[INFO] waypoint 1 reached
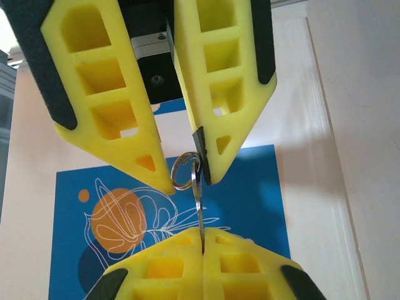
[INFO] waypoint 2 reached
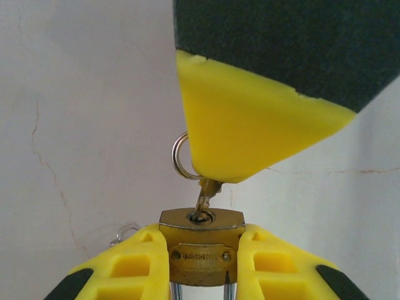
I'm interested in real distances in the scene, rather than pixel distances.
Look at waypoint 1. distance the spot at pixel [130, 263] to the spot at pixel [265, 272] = 37mm
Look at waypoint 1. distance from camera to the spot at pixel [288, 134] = 583mm
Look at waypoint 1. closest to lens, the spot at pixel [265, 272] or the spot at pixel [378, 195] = the spot at pixel [265, 272]
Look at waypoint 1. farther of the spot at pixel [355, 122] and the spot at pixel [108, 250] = the spot at pixel [108, 250]
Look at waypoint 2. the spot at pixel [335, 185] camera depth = 191mm
